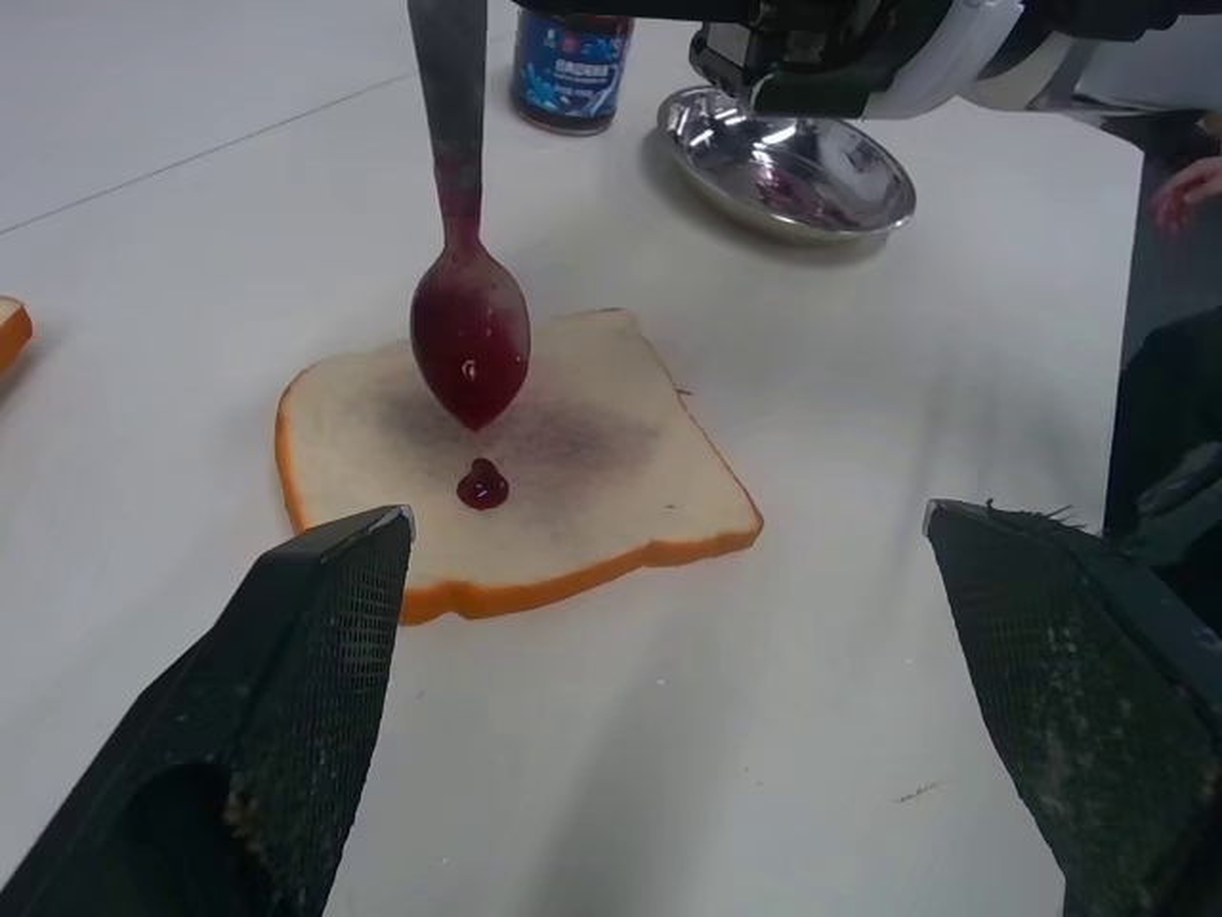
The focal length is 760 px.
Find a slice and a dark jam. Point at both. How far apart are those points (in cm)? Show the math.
Slice: pixel (621, 486), depth: about 23.6 cm
Dark jam: pixel (485, 488), depth: about 21.8 cm
Difference across the image: about 3.9 cm
Depth difference = 23.6 - 21.8 = 1.8 cm
Distance = sqrt(difference across the image^2 + depth difference^2) = sqrt(3.9^2 + 1.8^2) = 4.3 cm
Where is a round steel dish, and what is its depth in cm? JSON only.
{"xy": [804, 180], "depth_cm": 42.0}
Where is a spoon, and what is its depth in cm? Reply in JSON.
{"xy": [468, 304], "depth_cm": 17.1}
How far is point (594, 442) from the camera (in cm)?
24.5
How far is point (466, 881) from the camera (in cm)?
16.6
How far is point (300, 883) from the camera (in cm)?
6.6
